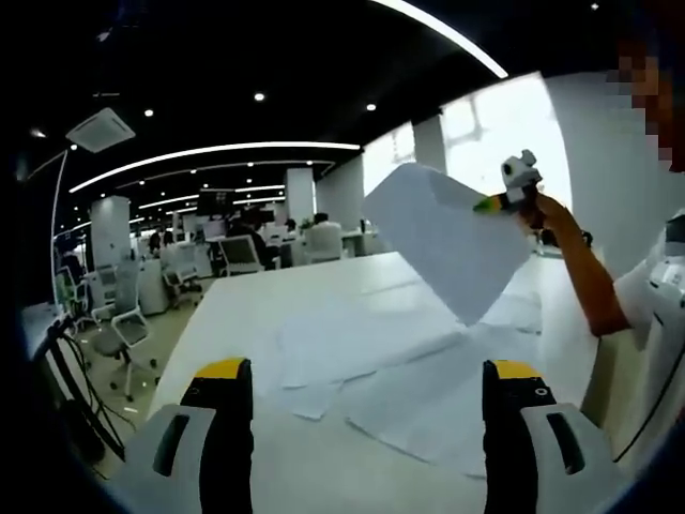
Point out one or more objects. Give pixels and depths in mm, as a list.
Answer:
- single sheet (444, 241): 340 mm
- white table (268, 295): 664 mm

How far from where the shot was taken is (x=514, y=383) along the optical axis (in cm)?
7.6

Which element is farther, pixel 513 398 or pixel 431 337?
pixel 431 337

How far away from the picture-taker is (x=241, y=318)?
47.9 centimetres

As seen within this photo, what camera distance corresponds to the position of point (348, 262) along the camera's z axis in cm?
112.8

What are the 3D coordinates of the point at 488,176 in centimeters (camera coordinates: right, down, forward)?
(156.1, -102.6, 239.5)

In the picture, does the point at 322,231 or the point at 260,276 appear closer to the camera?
the point at 260,276

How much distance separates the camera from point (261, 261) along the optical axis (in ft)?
6.893

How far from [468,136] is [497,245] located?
9.686ft

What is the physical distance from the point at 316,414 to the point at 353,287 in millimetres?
509

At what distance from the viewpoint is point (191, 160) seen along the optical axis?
11.894ft

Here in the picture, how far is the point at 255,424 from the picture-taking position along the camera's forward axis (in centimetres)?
17.8

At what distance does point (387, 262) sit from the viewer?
1.060 m

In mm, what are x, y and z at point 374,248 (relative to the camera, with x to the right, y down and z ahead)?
(164, -149, 3736)

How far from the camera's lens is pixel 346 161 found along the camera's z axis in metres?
5.557

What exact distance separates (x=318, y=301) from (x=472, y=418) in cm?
48.1

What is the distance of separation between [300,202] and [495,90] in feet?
16.831

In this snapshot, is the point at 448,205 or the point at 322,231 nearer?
the point at 448,205
